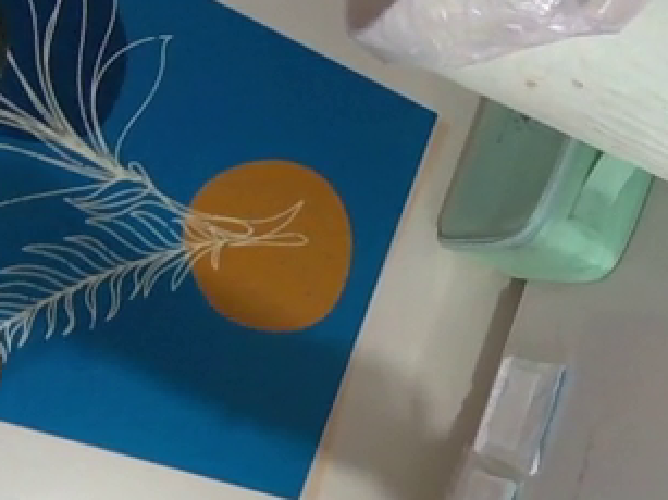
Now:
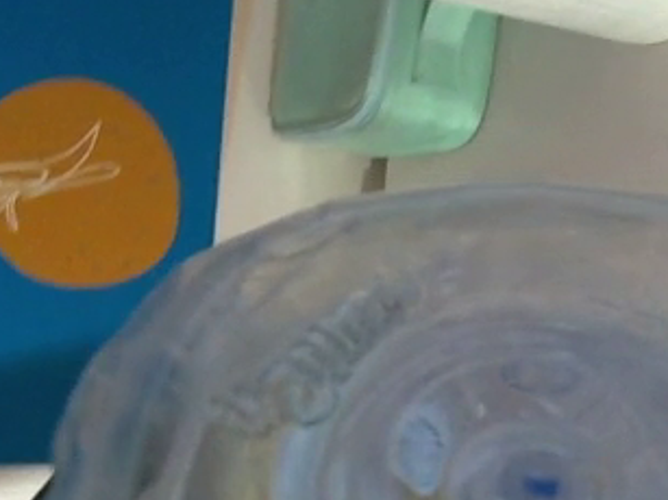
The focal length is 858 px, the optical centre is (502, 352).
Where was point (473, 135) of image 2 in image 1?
[607, 274]
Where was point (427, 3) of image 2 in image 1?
[598, 156]
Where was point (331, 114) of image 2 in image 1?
[493, 232]
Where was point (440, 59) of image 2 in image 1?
[595, 206]
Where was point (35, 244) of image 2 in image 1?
[226, 284]
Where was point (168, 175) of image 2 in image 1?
[344, 254]
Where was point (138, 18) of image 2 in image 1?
[355, 128]
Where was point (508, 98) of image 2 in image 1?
[644, 248]
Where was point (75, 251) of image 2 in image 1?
[254, 297]
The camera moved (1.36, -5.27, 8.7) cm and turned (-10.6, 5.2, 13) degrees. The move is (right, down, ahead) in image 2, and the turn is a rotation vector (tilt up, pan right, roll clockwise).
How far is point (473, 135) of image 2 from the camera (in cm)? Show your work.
Same point in image 1: (607, 274)
Lens distortion: small
Without the rotation = (607, 274) rotated by (10.6, -5.2, -13) degrees = (492, 98)
Shift in y = 98 - 135 = -37 px
Pixels from centre = 98 - 352 = -254 px
Depth = (focal length * move down - pixels from centre * move ahead) / shift = (858 * (-5.27) - (-254) * 8.7) / (-37) = (-4521.66 - (-2209.8)) / (-37) = -2311.86 / (-37) = 62.5 cm
